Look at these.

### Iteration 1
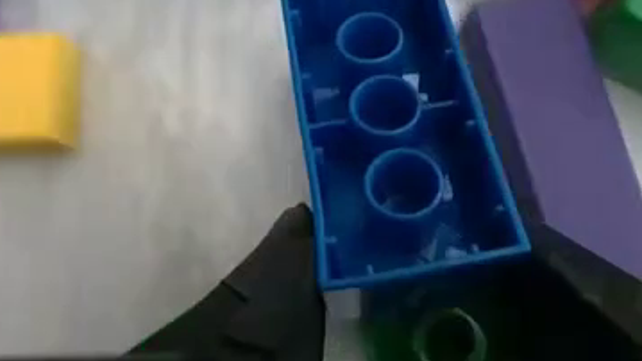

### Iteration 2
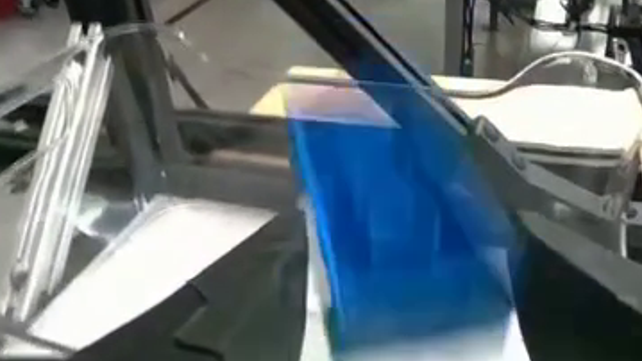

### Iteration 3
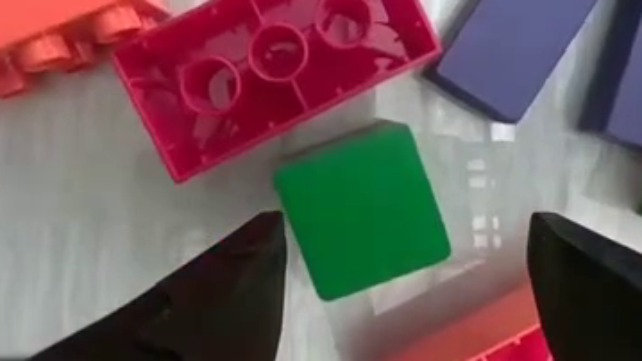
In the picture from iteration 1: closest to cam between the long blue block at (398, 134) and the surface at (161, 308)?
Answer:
the long blue block at (398, 134)
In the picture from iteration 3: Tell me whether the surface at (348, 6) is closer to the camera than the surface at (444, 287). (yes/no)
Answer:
yes

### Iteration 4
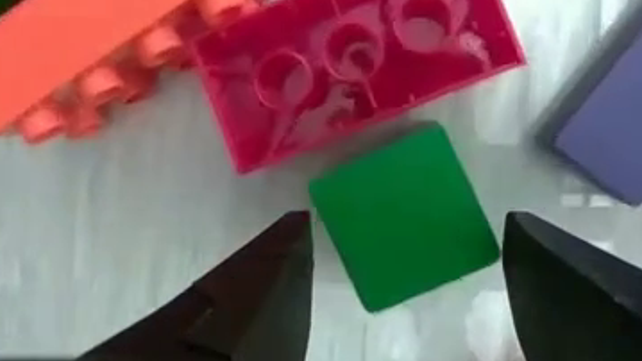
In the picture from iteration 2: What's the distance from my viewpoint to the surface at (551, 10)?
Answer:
around 213.9 cm
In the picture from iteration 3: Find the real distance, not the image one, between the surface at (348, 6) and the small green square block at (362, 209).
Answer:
around 4.4 cm
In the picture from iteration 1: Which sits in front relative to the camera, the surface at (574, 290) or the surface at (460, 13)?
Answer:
the surface at (574, 290)
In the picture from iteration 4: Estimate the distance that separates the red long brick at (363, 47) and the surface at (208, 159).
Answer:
around 5.3 cm
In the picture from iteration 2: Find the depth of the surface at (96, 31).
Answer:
around 30.7 cm
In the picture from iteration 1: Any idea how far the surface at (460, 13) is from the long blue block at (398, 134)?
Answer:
around 7.4 cm
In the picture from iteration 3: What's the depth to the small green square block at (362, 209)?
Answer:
around 11.9 cm
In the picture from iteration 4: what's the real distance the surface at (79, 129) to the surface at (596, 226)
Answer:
around 12.8 cm
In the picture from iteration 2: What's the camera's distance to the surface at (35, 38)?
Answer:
around 258.9 cm
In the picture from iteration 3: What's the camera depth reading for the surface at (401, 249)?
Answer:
around 12.0 cm
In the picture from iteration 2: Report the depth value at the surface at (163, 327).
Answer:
around 6.4 cm
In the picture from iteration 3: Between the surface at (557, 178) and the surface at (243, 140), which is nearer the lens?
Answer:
the surface at (243, 140)
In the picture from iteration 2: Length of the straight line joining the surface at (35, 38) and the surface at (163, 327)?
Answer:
around 289.3 cm
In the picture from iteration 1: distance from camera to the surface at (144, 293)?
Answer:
around 13.9 cm
